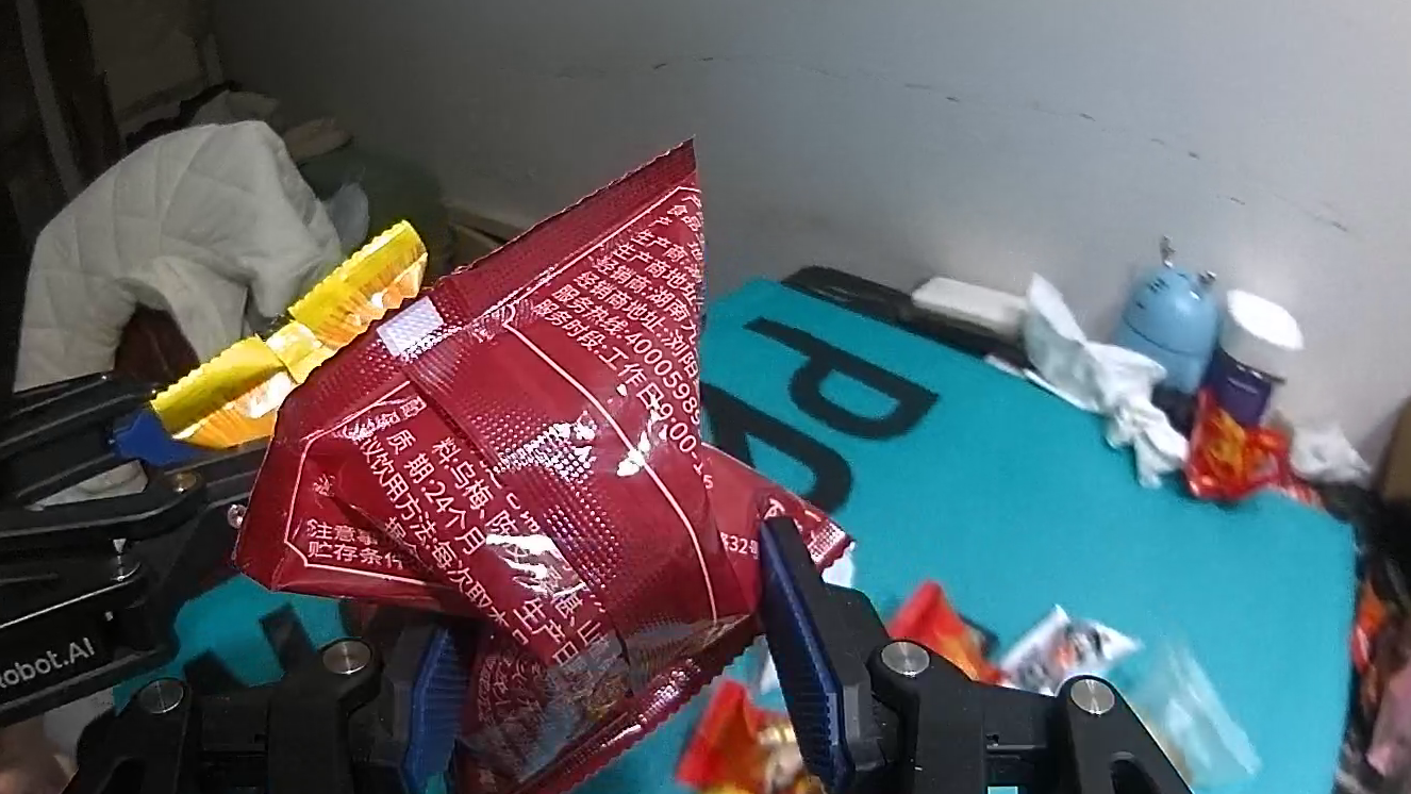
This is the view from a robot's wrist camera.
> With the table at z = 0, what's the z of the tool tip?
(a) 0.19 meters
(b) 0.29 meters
(a)
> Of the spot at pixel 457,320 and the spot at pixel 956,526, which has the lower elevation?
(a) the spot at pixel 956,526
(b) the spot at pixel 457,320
(a)
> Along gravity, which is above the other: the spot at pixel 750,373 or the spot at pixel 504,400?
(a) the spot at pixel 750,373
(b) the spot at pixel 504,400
(b)
